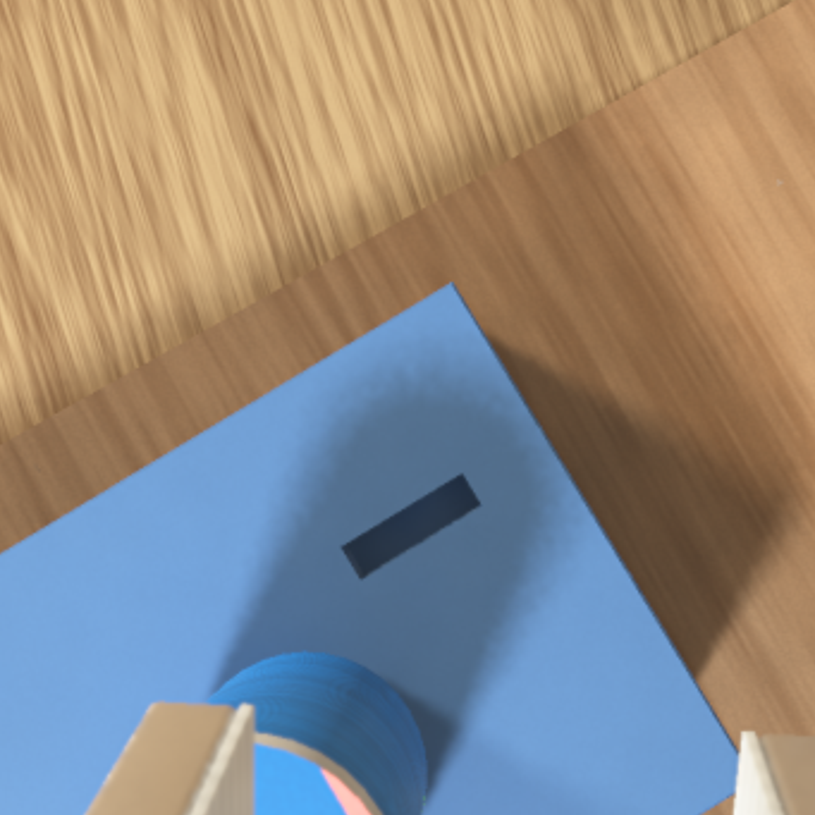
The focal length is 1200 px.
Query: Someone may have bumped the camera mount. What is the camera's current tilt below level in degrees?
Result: 86
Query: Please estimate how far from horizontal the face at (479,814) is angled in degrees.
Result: 0
